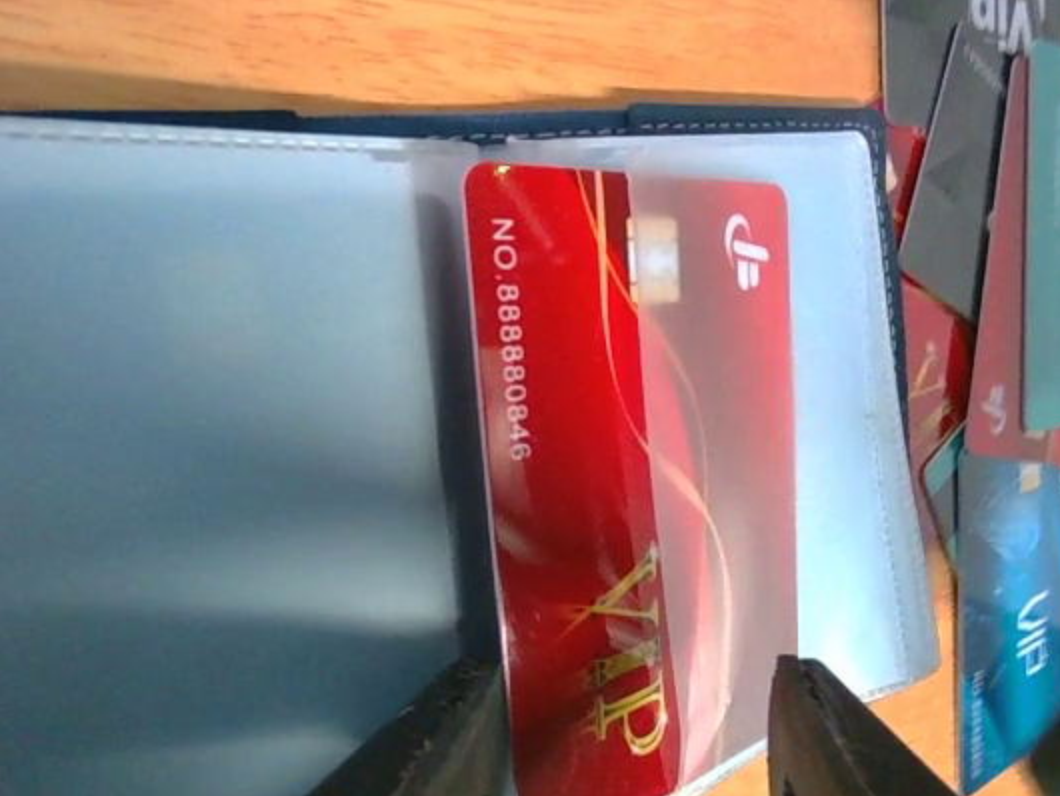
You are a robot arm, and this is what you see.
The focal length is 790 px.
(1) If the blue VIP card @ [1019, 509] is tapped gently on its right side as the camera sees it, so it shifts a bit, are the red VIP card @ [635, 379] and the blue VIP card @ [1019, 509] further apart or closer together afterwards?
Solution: closer together
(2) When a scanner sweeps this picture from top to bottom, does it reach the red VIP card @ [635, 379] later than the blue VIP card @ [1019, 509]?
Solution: no
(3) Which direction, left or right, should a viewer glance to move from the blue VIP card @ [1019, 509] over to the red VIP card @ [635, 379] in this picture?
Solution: left
